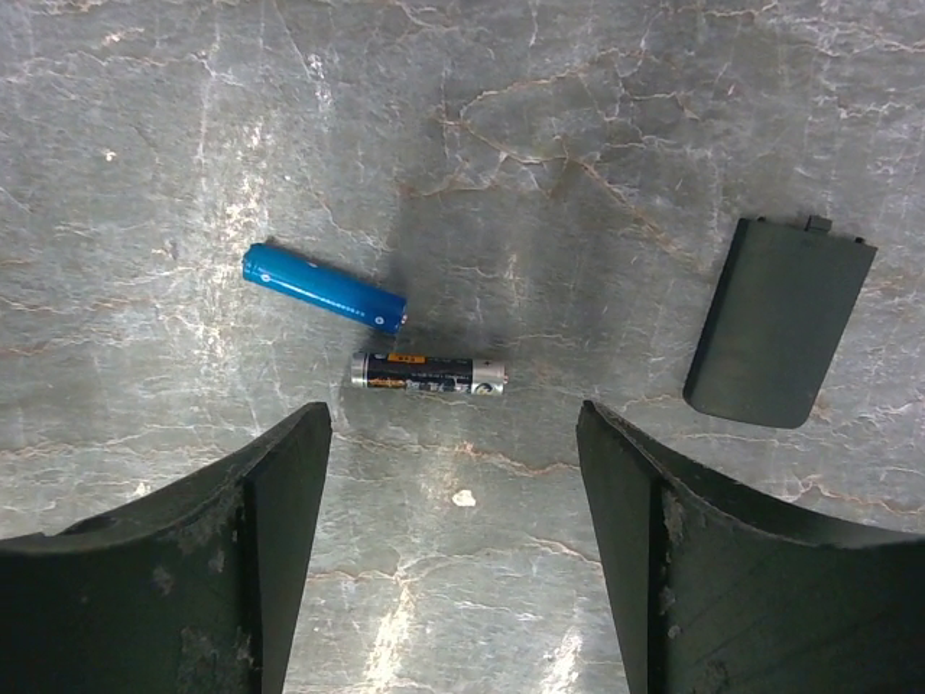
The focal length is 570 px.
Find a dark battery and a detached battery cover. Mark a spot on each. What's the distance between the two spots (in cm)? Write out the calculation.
Dark battery: at (409, 372), depth ≈ 15.3 cm
Detached battery cover: at (791, 282), depth ≈ 15.4 cm
Offset in the image plane ≈ 10.7 cm
Depth offset = 15.4 - 15.3 = 0.1 cm
Straight-line distance = sqrt(offset in the image plane^2 + depth offset^2) = sqrt(10.7^2 + 0.1^2) = 10.7 cm
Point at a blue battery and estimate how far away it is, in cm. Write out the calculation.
Pixel: (275, 268)
Edge pixels: (245, 257), (403, 317)
Span in the image = sqrt((403 - 245)^2 + (317 - 257)^2) = 169 px
Real span ≈ 4.3 cm
Depth = focal length * real span / span in the image = 570 * 4.3 / 169 = 14.5 cm
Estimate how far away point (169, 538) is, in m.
0.069
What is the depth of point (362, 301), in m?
0.147
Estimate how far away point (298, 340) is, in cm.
15.9
